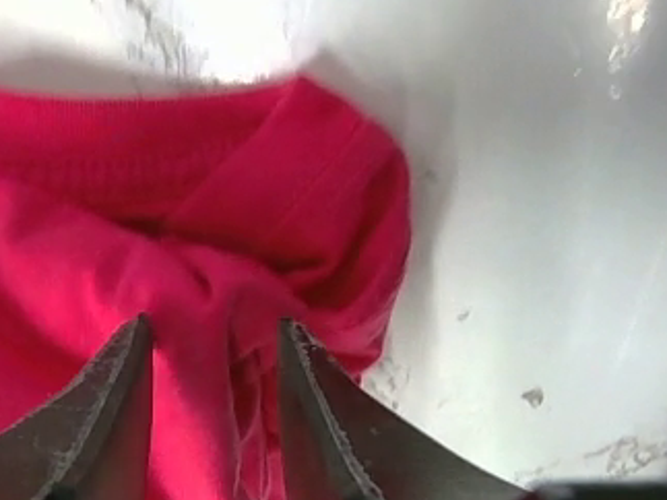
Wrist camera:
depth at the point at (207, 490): 151 mm
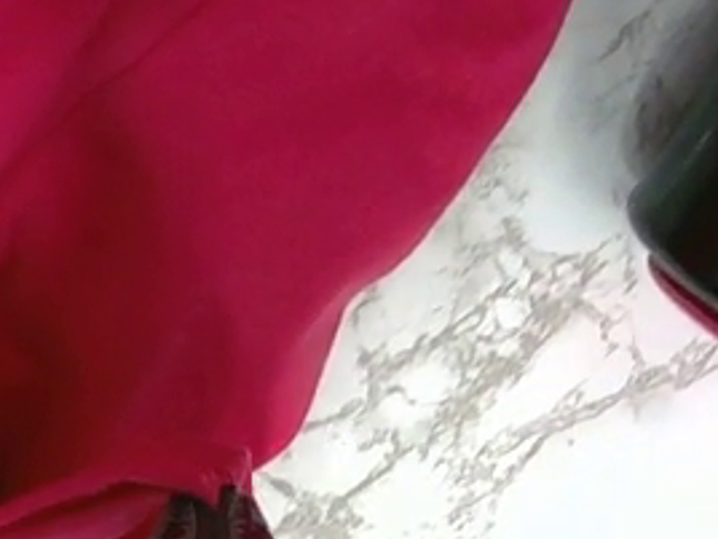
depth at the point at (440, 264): 201 mm
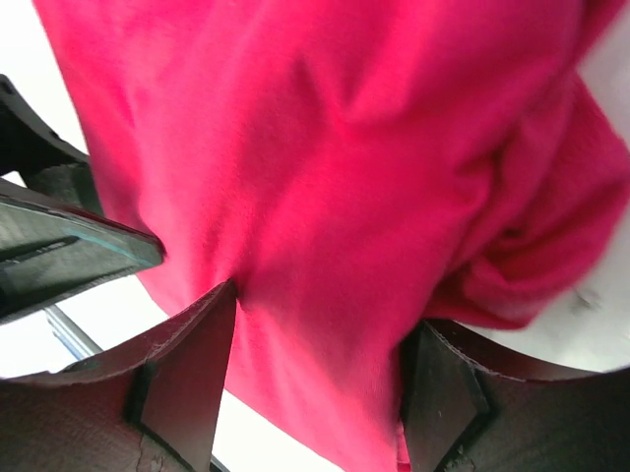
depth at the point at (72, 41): 170 mm
